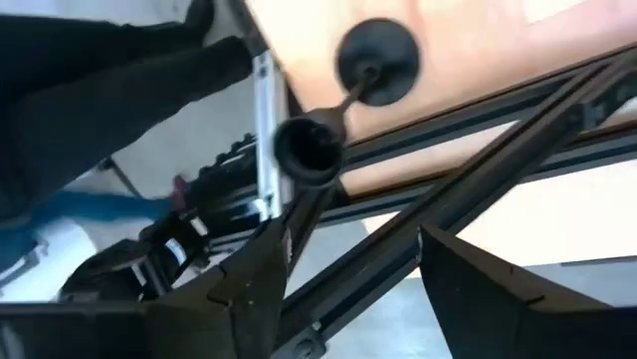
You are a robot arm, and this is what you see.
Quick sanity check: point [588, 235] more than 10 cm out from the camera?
yes

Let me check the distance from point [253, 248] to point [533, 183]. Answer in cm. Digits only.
27.4

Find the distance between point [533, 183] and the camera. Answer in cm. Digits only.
27.2

